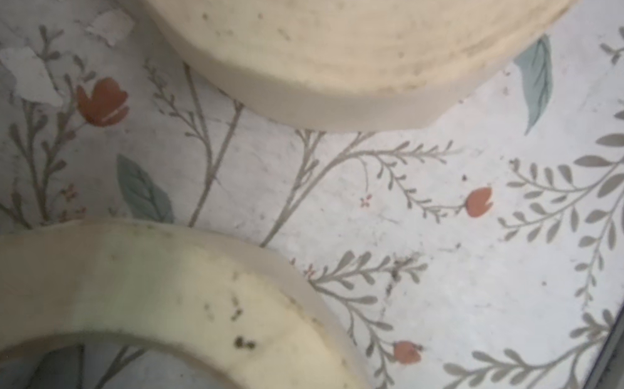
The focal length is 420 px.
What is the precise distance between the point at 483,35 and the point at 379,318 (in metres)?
0.07

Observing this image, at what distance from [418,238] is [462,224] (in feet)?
0.04

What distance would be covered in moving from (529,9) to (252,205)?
7.7cm

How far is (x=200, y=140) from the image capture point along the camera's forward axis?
11.6 centimetres

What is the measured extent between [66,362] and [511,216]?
125 millimetres

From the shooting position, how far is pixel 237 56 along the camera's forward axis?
84 millimetres

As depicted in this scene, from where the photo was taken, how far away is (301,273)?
0.375 ft

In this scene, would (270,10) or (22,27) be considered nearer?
(270,10)

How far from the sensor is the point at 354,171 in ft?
0.38

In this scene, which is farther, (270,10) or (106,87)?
(106,87)

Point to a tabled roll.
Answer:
(67, 308)

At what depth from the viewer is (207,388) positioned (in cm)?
11.1

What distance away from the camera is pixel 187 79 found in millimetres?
117

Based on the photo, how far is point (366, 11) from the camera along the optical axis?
85 millimetres

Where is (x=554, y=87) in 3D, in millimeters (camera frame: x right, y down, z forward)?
(70, -29, 119)

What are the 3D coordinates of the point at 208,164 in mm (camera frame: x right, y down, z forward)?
(-27, -7, 116)

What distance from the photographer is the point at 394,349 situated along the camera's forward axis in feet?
0.37
